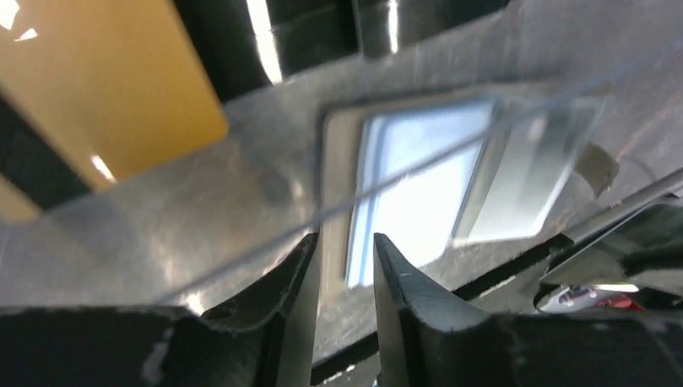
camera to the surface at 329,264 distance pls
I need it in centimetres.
19 cm

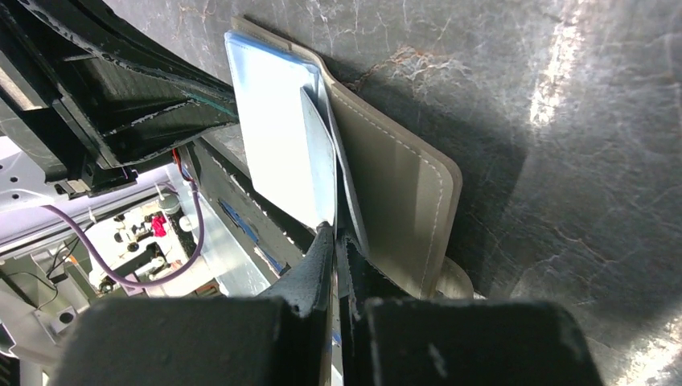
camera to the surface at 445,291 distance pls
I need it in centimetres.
13 cm

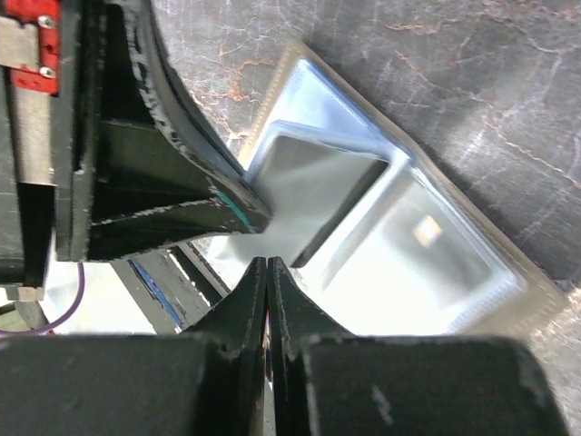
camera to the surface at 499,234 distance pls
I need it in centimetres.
15 cm

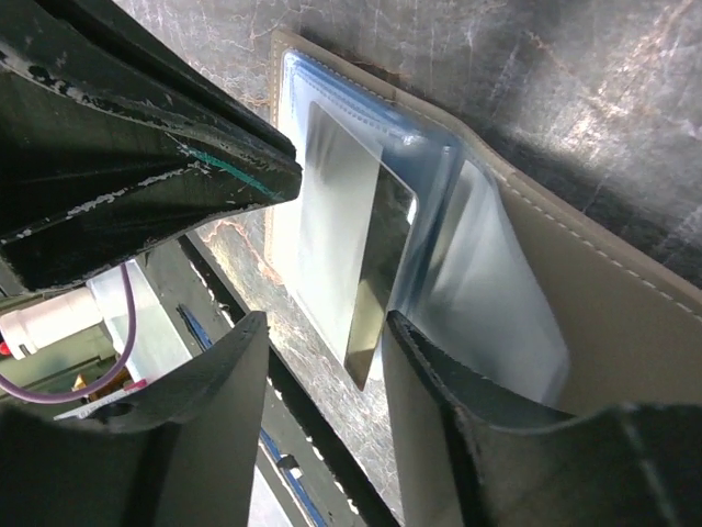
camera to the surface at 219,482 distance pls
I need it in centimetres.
8 cm

